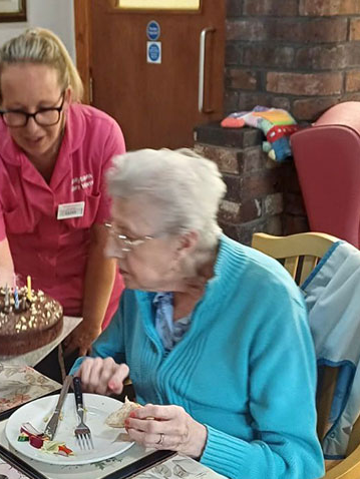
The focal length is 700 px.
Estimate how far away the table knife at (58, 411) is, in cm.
129.5
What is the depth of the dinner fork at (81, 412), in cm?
124.6
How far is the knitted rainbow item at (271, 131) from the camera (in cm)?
279.3
